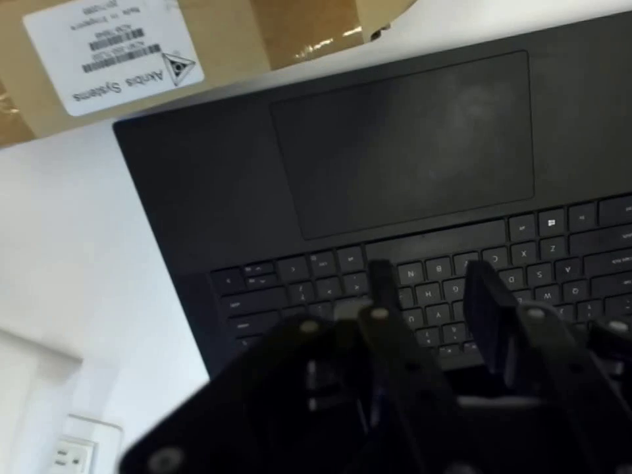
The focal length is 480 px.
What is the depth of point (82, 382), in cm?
37.4
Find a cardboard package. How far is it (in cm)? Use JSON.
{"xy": [36, 66], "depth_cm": 23.8}
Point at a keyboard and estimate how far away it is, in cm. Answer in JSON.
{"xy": [563, 252], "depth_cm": 31.8}
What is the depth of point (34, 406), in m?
0.36
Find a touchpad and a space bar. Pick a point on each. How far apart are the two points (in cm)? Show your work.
Touchpad: at (407, 145), depth ≈ 28.9 cm
Space bar: at (472, 237), depth ≈ 31.4 cm
Gap across the image ≈ 7.1 cm
Depth gap = 31.4 - 28.9 = 2.5 cm
Total distance = √(gap across the image² + depth gap²) = √(7.1² + 2.5²) = 7.5 cm
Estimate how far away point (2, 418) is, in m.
0.37
